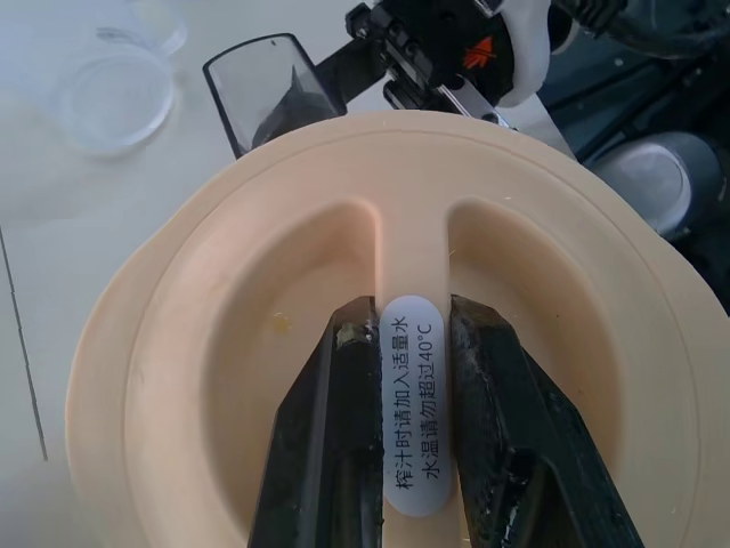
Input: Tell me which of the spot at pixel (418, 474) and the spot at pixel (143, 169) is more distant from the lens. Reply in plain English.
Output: That's the spot at pixel (143, 169).
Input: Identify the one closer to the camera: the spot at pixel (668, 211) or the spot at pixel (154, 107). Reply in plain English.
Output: The spot at pixel (154, 107) is closer to the camera.
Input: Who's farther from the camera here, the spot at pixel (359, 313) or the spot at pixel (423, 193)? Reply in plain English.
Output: That's the spot at pixel (423, 193).
